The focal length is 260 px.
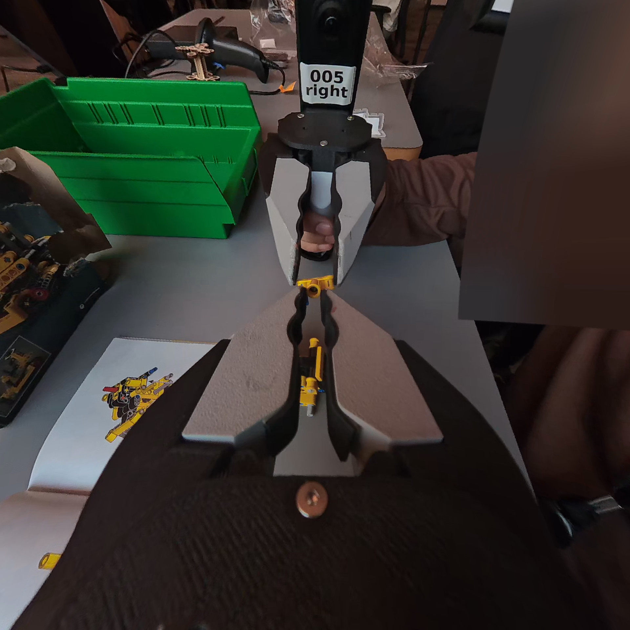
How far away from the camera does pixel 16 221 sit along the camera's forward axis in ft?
0.623

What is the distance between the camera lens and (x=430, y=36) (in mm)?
3149

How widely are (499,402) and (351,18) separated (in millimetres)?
285

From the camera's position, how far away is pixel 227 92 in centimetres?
36.1

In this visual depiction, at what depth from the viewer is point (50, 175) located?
0.211m

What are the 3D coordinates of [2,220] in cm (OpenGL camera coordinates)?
(-21.5, 6.6, -18.2)

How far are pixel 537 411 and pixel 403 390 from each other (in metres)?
0.243

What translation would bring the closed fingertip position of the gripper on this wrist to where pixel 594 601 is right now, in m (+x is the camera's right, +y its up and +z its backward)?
(0.173, -0.192, -0.011)

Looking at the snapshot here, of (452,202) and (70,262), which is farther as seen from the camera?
(452,202)

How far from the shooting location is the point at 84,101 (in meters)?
0.376

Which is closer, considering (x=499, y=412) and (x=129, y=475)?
(x=129, y=475)

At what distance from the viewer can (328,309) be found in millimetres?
116

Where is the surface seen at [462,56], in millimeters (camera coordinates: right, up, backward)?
(454, 799, -816)

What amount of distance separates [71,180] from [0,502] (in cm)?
27.3

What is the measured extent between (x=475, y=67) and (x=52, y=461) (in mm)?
1213

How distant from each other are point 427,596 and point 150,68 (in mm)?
975

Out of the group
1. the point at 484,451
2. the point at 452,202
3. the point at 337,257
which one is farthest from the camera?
the point at 452,202

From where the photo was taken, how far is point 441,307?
10.64 inches

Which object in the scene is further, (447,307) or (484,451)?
(447,307)

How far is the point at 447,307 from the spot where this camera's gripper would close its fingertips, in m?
0.180

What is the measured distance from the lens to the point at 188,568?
42mm

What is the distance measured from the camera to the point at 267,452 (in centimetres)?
7.2

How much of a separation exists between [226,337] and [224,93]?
346 millimetres

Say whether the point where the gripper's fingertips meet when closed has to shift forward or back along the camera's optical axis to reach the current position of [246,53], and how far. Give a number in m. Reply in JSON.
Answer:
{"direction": "forward", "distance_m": 0.389}

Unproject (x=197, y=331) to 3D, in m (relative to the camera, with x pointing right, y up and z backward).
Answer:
(-0.111, -0.016, -0.251)

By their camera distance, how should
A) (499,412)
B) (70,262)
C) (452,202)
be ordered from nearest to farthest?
1. (499,412)
2. (70,262)
3. (452,202)

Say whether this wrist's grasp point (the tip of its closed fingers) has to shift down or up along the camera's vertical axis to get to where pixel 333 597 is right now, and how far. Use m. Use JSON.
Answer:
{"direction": "down", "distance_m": 0.057}
